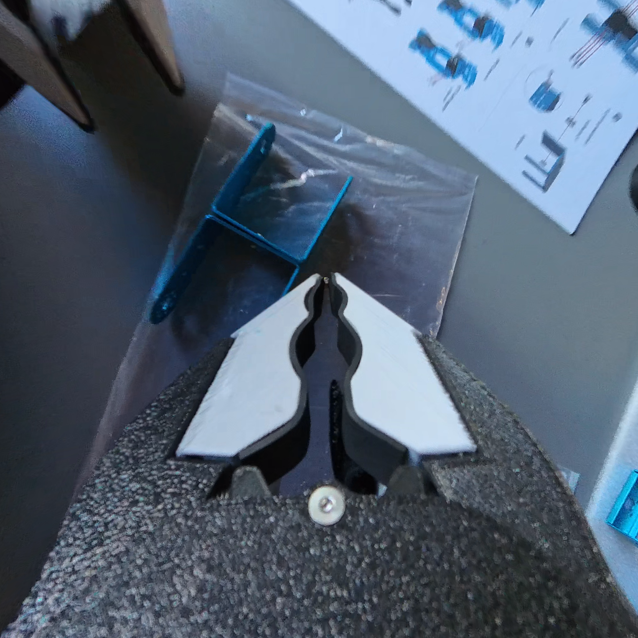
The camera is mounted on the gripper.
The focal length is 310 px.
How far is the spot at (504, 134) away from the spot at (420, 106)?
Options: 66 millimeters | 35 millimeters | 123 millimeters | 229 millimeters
66 millimeters
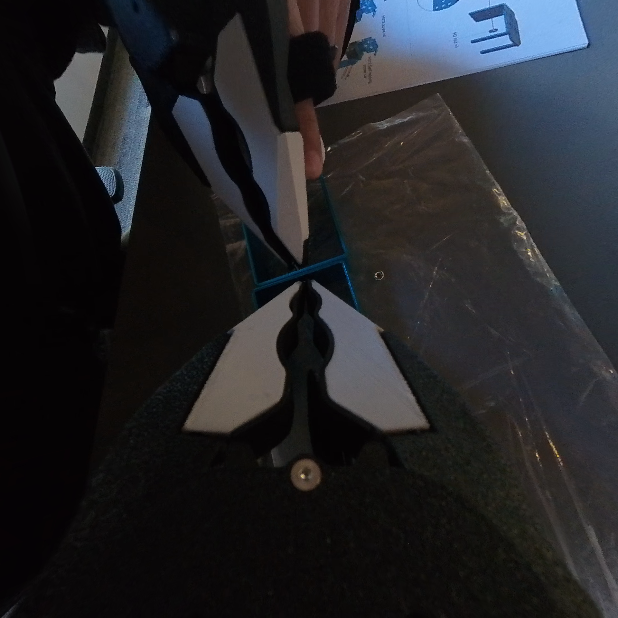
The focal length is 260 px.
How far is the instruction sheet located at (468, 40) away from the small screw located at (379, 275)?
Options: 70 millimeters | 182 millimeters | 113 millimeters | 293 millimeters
182 millimeters
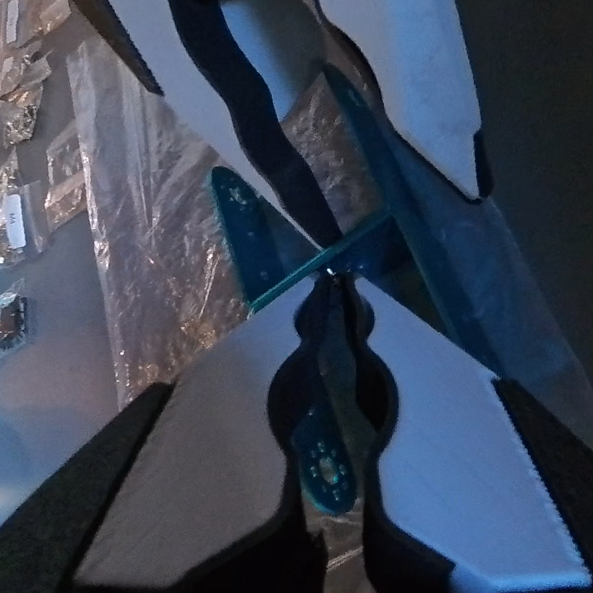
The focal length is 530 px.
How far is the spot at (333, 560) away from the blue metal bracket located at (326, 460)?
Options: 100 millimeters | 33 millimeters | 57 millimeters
33 millimeters
